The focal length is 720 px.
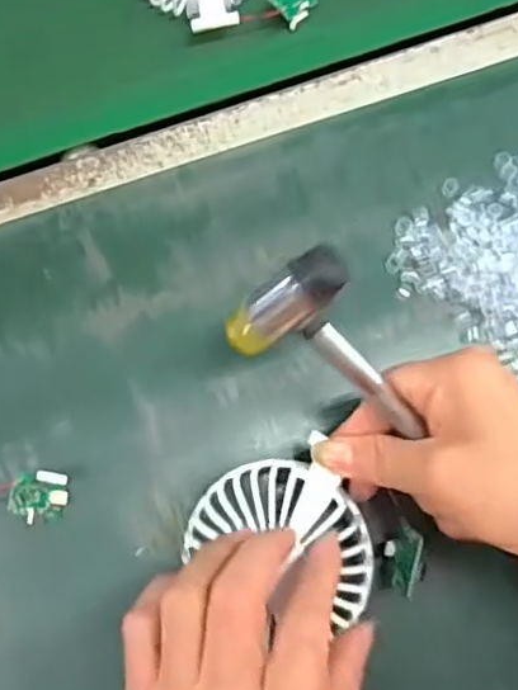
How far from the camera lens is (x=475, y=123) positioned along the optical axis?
0.43m

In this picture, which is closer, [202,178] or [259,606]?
[259,606]

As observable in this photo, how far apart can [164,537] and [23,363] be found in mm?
118

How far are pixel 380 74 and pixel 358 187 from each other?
0.267 feet

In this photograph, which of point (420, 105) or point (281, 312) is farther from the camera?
point (420, 105)

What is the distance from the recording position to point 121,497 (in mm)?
377

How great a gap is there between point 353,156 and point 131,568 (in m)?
0.26

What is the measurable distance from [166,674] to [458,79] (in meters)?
0.36

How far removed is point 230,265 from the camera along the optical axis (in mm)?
407

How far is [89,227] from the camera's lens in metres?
0.41

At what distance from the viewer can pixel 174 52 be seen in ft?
1.48

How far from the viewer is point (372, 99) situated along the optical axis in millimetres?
441

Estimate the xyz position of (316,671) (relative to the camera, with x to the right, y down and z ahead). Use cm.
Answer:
(2.1, 12.0, 28.8)

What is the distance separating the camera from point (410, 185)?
0.42m

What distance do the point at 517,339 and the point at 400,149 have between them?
0.13 m

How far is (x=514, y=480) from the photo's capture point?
0.29m

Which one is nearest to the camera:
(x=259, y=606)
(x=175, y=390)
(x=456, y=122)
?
(x=259, y=606)

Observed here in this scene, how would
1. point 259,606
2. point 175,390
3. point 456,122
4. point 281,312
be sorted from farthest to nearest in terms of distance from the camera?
point 456,122 → point 175,390 → point 281,312 → point 259,606

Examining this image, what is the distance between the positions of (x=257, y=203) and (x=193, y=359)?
9.8cm

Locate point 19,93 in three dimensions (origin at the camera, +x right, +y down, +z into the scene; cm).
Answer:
(-14.9, -15.7, 42.5)

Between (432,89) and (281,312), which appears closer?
(281,312)

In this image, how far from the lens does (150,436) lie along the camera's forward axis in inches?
15.22

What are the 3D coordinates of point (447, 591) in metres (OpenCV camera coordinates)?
(0.093, 0.122, 0.388)
